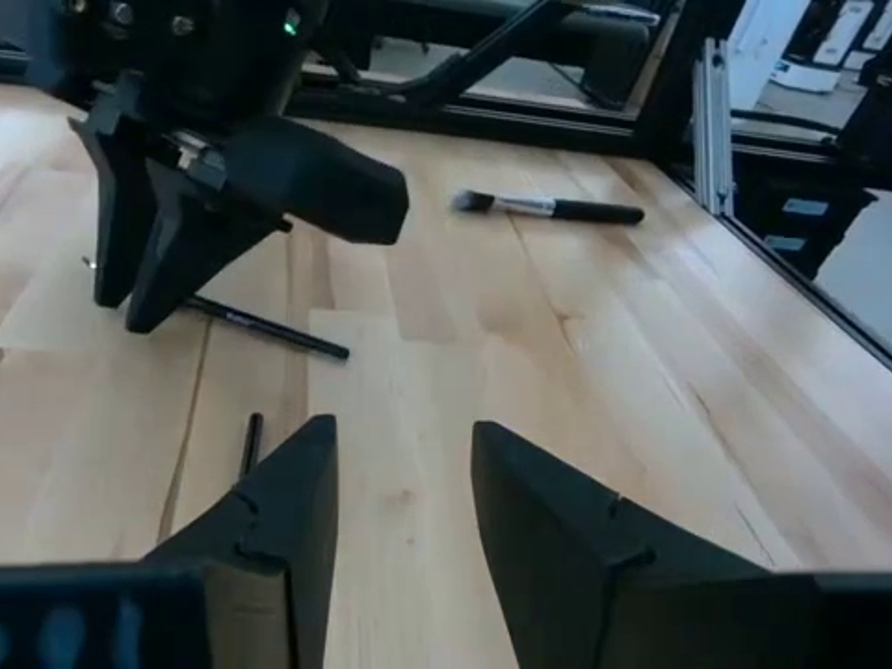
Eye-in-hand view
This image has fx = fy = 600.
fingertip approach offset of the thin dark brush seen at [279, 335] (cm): 16
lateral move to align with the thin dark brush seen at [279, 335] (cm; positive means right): -5
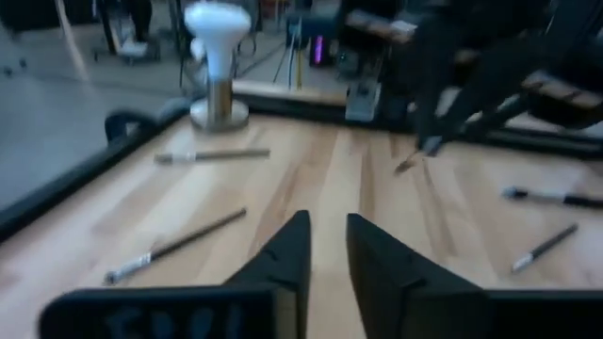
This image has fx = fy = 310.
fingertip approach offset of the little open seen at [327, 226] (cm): 19
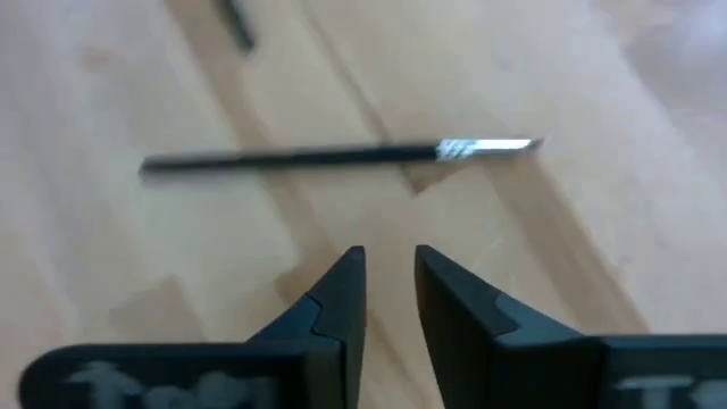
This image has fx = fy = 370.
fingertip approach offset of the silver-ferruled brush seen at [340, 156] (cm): 3
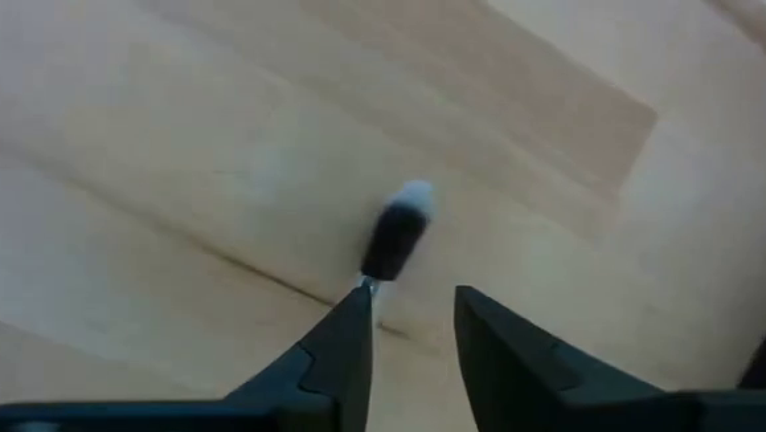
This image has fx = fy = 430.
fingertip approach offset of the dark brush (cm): 2
